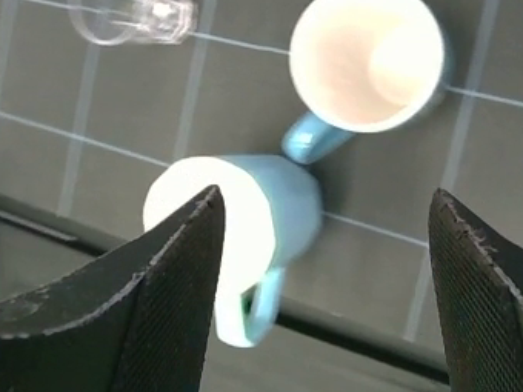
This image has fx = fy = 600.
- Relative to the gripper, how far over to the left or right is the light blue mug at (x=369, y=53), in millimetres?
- Estimate: 24 millimetres to the right.
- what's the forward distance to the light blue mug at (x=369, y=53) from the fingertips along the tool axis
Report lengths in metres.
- Estimated 0.207 metres.
